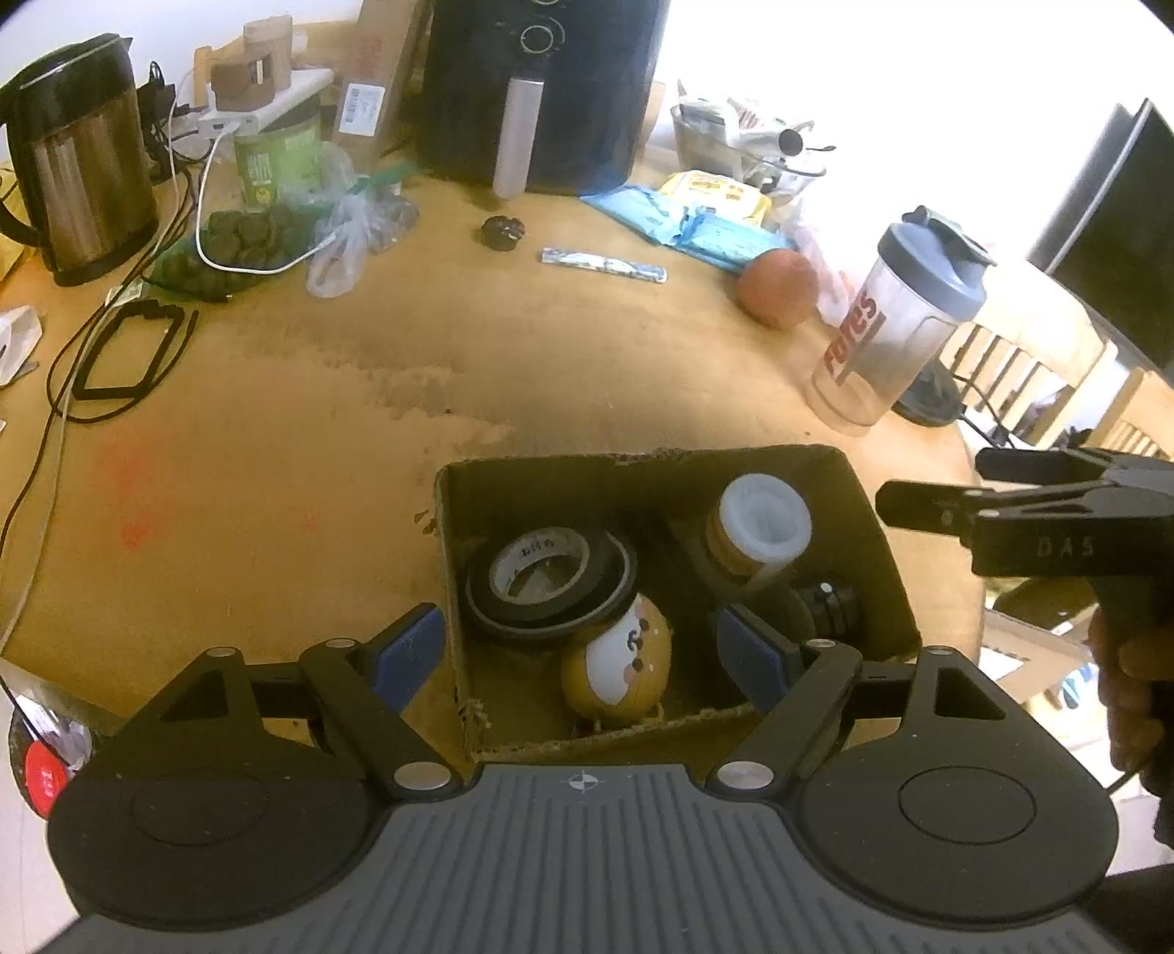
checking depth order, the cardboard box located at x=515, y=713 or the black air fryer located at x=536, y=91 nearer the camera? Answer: the cardboard box
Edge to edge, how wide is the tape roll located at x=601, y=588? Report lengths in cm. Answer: 8.5 cm
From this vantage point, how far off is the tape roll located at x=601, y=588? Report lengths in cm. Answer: 25.0 cm
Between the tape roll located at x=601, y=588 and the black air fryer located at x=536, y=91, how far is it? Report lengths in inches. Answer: 17.4 in
